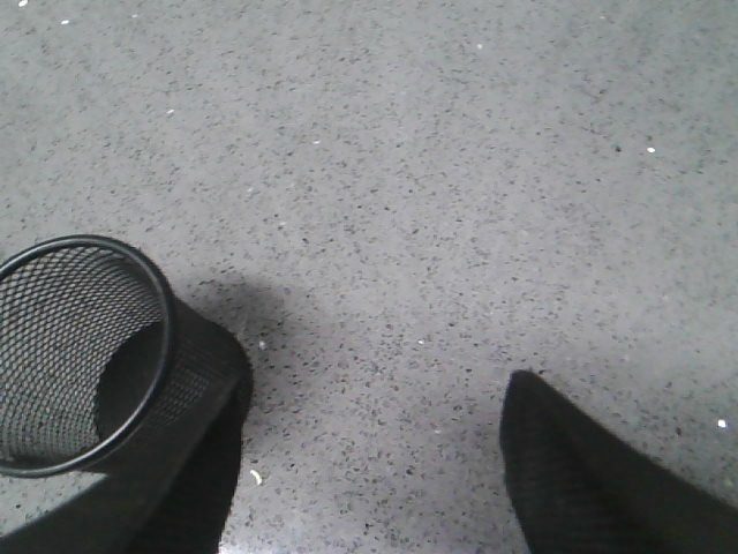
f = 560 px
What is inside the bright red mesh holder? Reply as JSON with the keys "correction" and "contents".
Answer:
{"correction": "The mesh holder is black, not bright red.", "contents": "It looks empty."}
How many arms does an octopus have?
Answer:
Eight
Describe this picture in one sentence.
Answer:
A black mesh cup lies on its side on a speckled grey surface, with dark, blurry gripper fingers at the bottom edge.
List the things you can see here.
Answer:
Black mesh cup, speckled grey surface, dark gripper fingers
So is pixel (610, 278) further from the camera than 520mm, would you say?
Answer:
no
